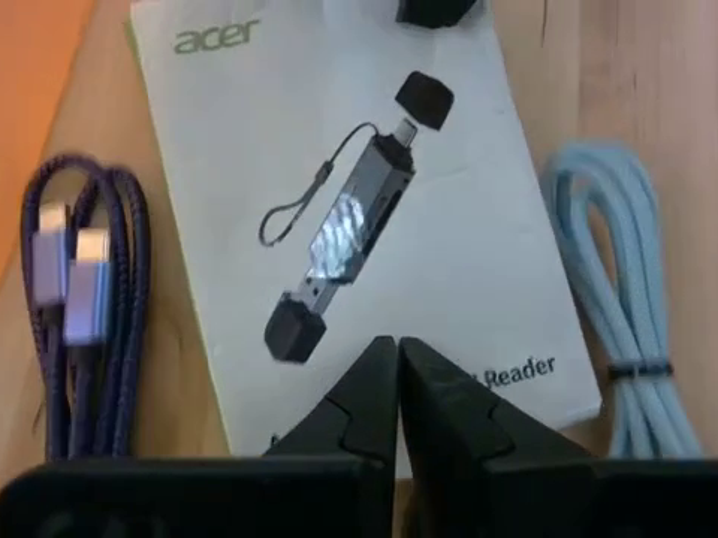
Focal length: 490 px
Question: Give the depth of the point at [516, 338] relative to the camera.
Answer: roughly 0.11 m

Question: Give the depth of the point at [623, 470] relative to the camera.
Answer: roughly 0.03 m

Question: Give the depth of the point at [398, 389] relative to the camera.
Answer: roughly 0.08 m

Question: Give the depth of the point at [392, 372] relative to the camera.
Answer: roughly 0.09 m

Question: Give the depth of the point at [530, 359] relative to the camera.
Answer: roughly 0.11 m

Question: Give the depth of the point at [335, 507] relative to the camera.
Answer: roughly 0.03 m

